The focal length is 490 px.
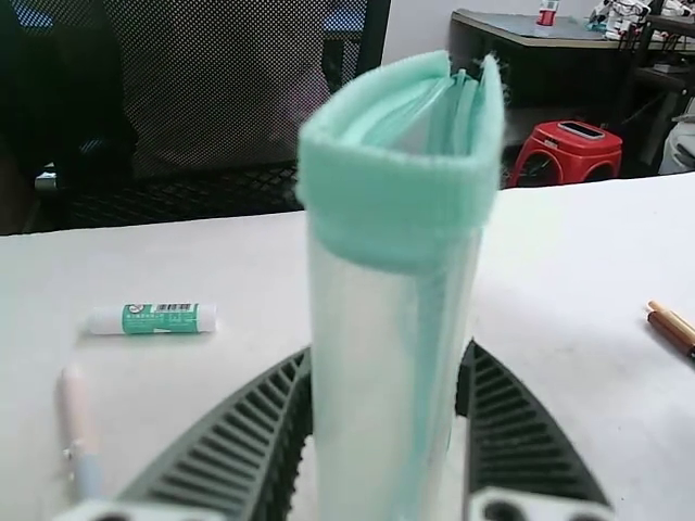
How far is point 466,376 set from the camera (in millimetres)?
114

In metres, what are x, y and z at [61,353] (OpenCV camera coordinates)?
(-0.167, 0.059, 0.300)

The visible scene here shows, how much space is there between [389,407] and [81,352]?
0.836 feet

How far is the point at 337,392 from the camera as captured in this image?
0.113 metres

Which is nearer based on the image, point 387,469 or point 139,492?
point 139,492

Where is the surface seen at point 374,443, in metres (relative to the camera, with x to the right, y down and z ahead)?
(0.009, 0.045, 0.117)

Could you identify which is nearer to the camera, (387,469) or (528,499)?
(528,499)

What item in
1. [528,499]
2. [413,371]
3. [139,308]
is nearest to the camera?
[528,499]

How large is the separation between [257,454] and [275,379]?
2.7 cm

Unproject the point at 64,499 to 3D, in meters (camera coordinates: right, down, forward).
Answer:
(-0.123, 0.111, 0.223)

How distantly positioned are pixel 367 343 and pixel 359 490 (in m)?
0.047

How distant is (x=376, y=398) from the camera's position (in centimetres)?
11.1

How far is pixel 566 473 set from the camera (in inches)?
3.24

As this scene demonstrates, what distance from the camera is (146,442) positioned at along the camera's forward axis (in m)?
0.247

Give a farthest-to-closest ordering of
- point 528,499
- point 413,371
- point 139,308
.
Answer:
1. point 139,308
2. point 413,371
3. point 528,499

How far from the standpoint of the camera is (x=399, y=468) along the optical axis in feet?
0.400

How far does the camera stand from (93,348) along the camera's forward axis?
0.999 ft

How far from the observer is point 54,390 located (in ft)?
0.904

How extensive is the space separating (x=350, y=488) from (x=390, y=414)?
0.029 m

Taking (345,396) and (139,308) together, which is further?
(139,308)

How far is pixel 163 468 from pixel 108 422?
0.197m

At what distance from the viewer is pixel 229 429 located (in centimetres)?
9.7

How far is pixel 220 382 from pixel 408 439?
185 millimetres
